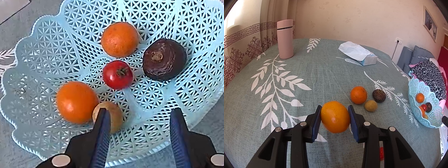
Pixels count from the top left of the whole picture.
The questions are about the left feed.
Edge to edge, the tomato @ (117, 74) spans 2.8 cm.
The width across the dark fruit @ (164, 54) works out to 4.0 cm.
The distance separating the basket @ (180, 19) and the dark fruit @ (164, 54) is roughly 5.3 cm.
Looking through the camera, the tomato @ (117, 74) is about 21.4 cm away.
